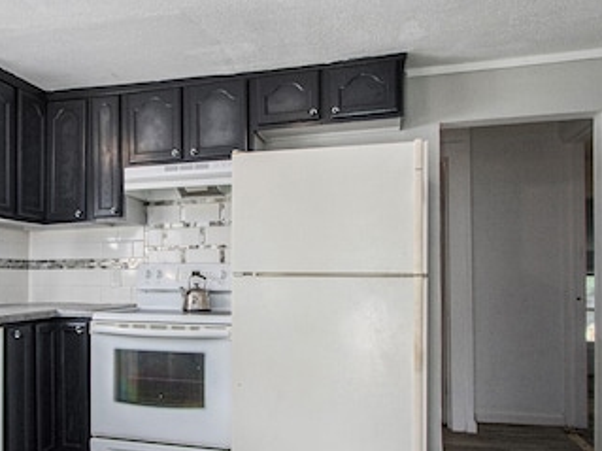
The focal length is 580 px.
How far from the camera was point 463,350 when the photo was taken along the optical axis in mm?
4303

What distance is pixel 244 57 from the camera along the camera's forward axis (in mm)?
3073

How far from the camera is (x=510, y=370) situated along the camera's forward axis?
4.67 metres

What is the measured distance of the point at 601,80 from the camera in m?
3.33

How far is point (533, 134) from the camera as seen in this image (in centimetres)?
483

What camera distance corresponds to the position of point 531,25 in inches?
116

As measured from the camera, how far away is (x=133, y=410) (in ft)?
9.21

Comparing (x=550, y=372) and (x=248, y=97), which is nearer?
(x=248, y=97)

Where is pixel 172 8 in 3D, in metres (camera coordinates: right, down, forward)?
(-0.55, -0.91, 2.50)

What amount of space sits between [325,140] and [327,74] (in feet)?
1.57

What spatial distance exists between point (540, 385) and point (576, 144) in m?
1.81

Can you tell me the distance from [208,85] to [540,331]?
3.10 metres

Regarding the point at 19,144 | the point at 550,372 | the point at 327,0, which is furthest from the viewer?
the point at 550,372

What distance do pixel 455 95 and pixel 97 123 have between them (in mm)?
2023

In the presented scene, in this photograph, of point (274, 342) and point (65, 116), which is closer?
point (274, 342)

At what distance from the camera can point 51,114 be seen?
11.3 feet

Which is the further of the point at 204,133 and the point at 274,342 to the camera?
the point at 204,133

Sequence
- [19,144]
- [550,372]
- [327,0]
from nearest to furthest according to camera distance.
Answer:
[327,0]
[19,144]
[550,372]

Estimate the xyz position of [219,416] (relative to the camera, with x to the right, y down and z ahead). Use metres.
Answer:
(-0.40, 0.93, 2.74)

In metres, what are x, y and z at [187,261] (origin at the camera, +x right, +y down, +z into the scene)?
(-0.70, 0.22, 3.52)

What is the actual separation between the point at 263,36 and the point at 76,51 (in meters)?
0.94

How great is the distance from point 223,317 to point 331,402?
0.66 meters

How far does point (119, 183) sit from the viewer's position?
131 inches
